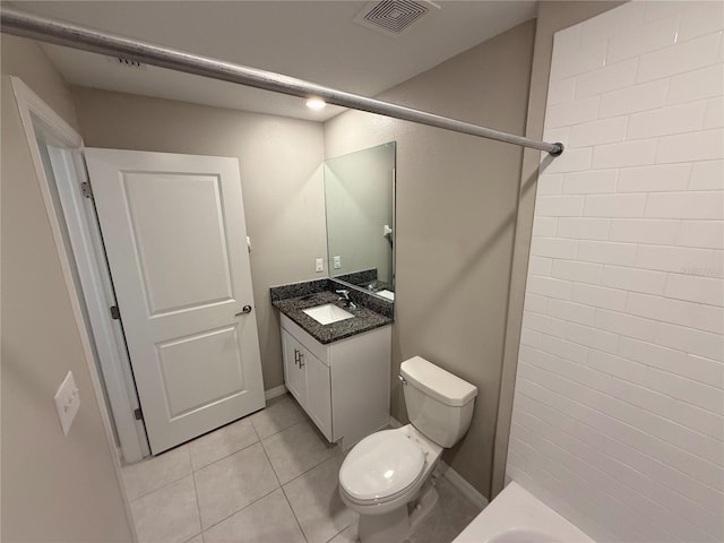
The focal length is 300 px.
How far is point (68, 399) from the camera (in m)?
0.84
